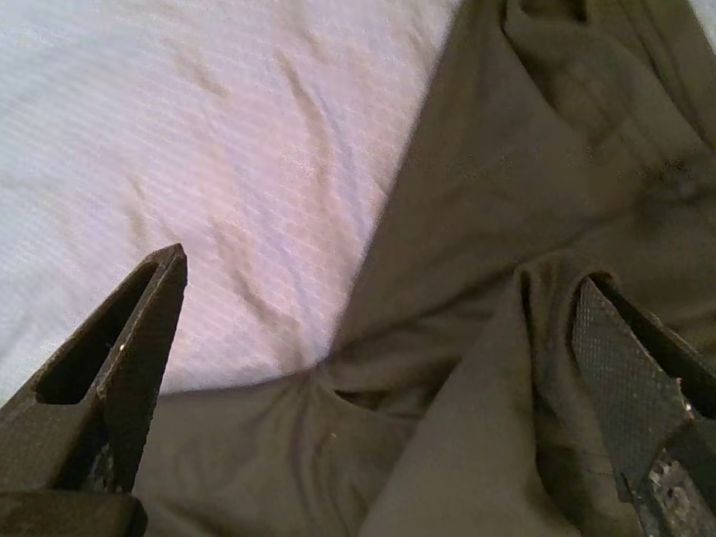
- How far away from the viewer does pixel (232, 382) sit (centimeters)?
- Its depth is about 27.7 centimeters.
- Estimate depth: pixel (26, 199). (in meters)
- Estimated at 0.352 meters.
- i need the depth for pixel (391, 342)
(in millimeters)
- Maybe 224 millimeters.
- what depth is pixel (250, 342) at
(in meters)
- 0.275 meters, roughly.
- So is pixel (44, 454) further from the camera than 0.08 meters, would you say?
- No.
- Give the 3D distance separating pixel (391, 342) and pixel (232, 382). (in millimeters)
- Roughly 109 millimeters.
